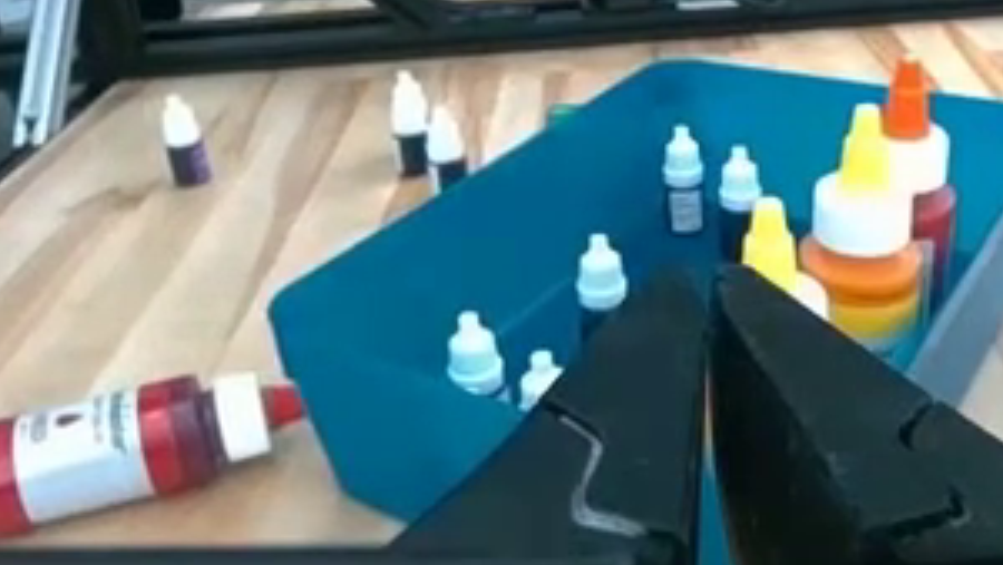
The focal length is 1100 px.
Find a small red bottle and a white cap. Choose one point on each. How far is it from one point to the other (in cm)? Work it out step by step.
Small red bottle: pixel (142, 442), depth ≈ 34.0 cm
White cap: pixel (239, 406), depth ≈ 35.3 cm
Gap in the image plane ≈ 2.7 cm
Depth gap = 35.3 − 34.0 = 1.3 cm
Straight-line distance = √(gap in the image plane² + depth gap²) = √(2.7² + 1.3²) = 3.0 cm
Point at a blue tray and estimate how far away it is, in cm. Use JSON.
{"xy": [476, 255], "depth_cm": 40.9}
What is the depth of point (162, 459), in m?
0.341
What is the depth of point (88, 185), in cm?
59.6
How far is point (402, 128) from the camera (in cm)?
56.6
